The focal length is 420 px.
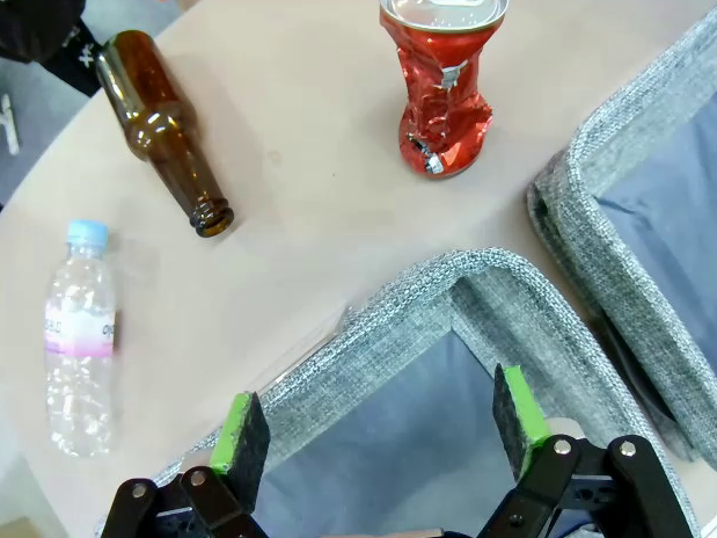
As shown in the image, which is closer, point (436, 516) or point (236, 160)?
point (436, 516)

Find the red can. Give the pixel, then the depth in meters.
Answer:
(445, 89), 0.176 meters

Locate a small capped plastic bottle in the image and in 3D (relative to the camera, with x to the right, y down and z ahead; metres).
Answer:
(79, 335), at (-0.185, 0.043, 0.234)

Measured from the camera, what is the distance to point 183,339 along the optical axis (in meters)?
0.270

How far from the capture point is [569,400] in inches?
7.07

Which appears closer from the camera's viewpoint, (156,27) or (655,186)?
(655,186)

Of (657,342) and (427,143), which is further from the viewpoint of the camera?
(427,143)

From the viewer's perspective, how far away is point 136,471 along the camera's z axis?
0.873 ft

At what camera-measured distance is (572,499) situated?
0.087m

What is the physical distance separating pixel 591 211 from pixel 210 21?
32.8cm

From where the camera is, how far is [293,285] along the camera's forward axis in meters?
0.261

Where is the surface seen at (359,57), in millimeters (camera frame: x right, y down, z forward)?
(1, -151, 274)

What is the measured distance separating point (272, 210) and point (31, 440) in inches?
12.74

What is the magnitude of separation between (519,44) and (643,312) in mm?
208

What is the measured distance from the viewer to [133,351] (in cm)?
27.6

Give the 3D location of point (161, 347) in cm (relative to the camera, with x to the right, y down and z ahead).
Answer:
(-14.0, 5.5, 27.2)

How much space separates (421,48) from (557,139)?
0.144 meters

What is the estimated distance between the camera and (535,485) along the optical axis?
0.078m

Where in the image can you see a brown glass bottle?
[167, 126]

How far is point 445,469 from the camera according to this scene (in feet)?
0.740
